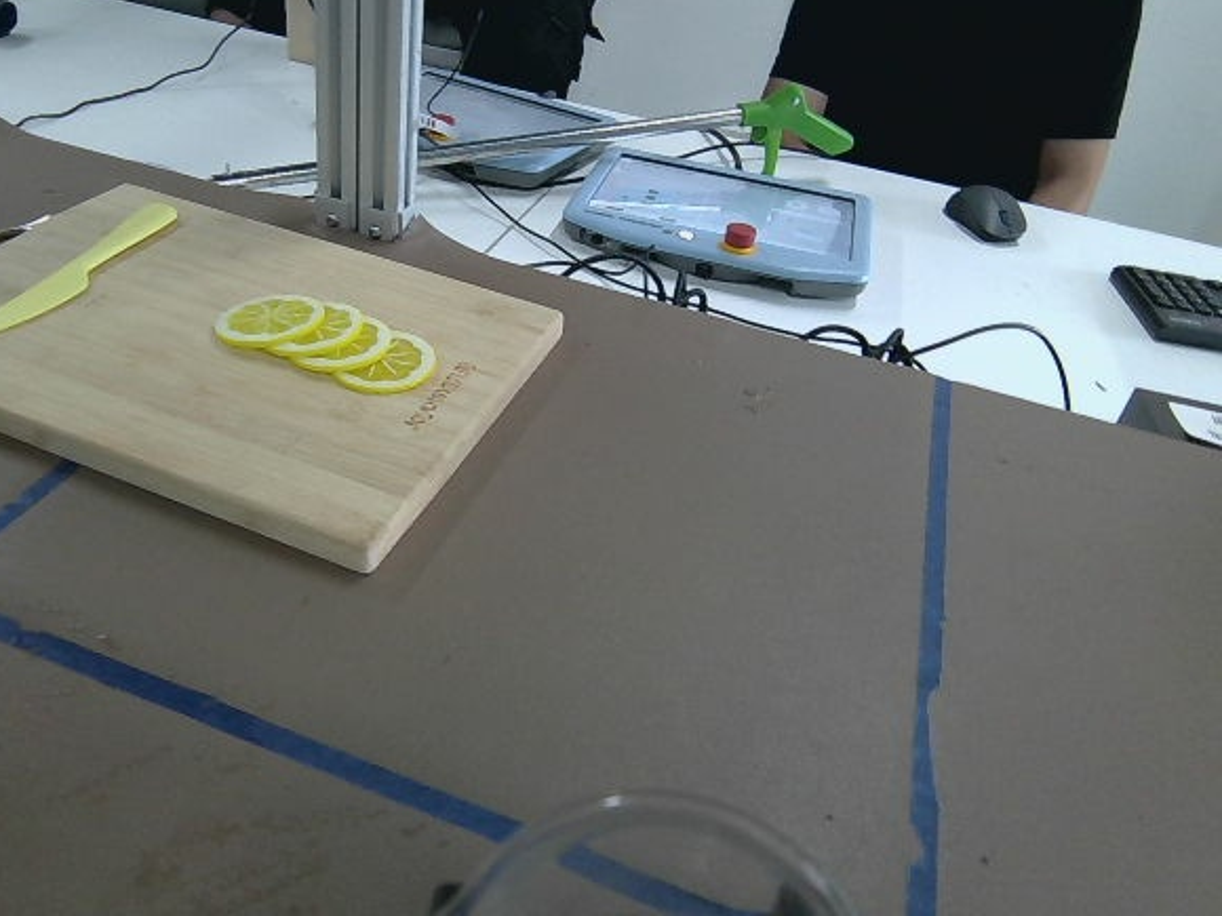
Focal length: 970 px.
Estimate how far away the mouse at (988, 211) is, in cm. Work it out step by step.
True size ≈ 9.1 cm
Edge pixels: (957, 190), (1021, 235)
Size in pixels = sqrt((1021 - 957)^2 + (235 - 190)^2) = 78 px
Depth = focal length * true size / size in pixels = 970 * 9.1 / 78 = 113.2 cm
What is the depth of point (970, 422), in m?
0.58
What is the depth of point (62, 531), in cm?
42.2
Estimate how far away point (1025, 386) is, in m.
0.83
